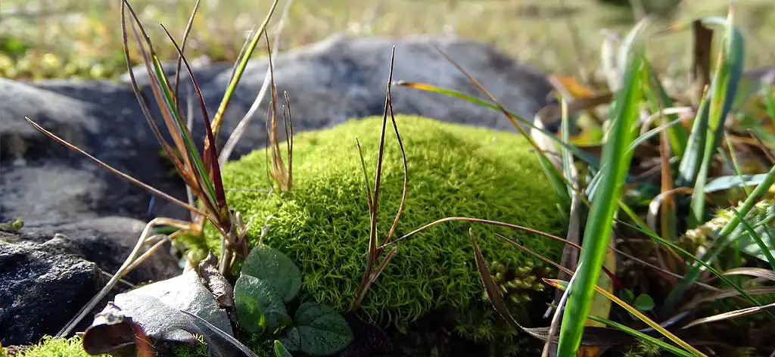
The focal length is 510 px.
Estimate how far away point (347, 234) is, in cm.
11.4
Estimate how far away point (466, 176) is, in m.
0.130
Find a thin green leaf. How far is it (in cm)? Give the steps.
Position in the image: (718, 110)
Edges: (693, 226), (732, 7)
Span in the image = √((732 − 693)² + (226 − 7)²) = 222 px
Physical span ≈ 5.8 cm
Distance = focal length × physical span / span in the image = 510 × 5.8 / 222 = 13.3 cm
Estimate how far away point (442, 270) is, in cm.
11.3
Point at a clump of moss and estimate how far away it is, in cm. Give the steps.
Position in the image: (429, 197)
Edges: (188, 243), (556, 209)
Span in the image = √((556 − 188)² + (243 − 209)²) = 370 px
Physical span ≈ 8.8 cm
Distance = focal length × physical span / span in the image = 510 × 8.8 / 370 = 12.1 cm
